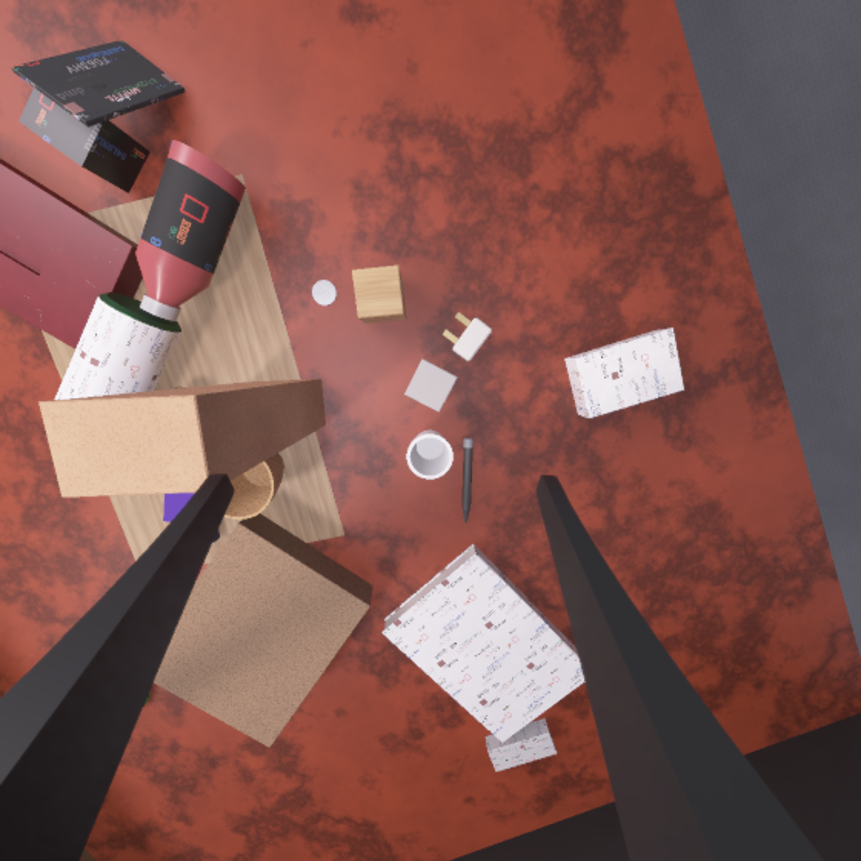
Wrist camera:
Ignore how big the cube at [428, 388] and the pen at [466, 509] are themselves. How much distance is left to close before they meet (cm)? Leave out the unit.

4.6

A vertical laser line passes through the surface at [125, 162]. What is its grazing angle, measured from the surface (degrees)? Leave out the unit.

0

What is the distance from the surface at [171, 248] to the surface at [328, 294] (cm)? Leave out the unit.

13.7

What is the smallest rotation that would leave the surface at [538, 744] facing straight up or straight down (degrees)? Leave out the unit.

2

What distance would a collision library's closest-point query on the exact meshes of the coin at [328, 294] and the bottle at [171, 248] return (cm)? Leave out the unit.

8.9

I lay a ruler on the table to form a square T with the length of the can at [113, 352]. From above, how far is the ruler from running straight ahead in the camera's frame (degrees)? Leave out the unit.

58

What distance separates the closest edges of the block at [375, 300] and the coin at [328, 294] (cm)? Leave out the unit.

2.7

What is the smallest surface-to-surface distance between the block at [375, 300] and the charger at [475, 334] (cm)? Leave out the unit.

4.2

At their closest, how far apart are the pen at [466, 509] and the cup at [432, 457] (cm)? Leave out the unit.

2.0

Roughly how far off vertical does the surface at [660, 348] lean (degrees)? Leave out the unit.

90

